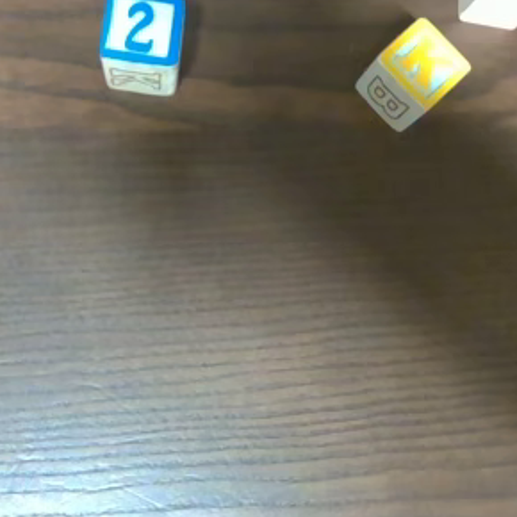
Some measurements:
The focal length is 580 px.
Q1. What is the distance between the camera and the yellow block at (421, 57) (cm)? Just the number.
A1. 23.7

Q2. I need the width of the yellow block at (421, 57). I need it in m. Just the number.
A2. 0.030

